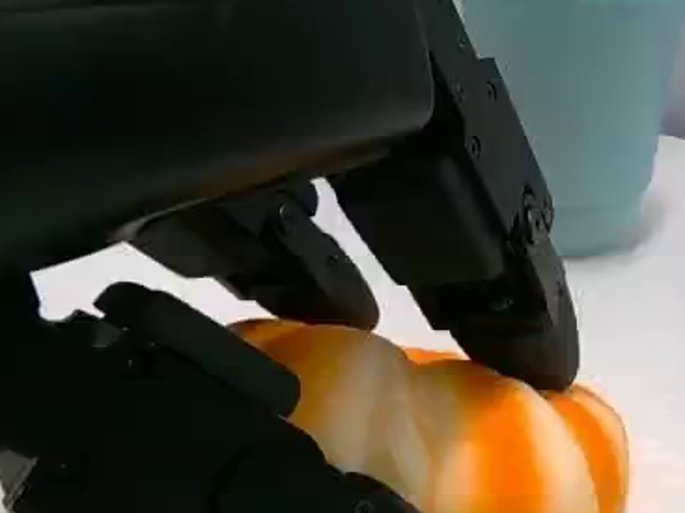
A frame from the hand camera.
the depth at the point at 491,467? 5.0 inches.
What depth would a depth sensor at the camera report for pixel 523,260? 5.0 inches, roughly.
Tell me the distance between the point at 579,83 and pixel 650,198. Roughly 4.1 inches.
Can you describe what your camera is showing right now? Black robotic fingers are touching a ribbed orange-and-white object on a white surface, with a pale blue-green container behind it.
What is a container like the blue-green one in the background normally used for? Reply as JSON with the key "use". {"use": "holding things"}
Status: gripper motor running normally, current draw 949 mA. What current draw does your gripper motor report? 949 mA
camera to the point at 579,83 distance pls 9.2 inches.
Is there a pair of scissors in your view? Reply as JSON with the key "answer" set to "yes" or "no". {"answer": "no"}
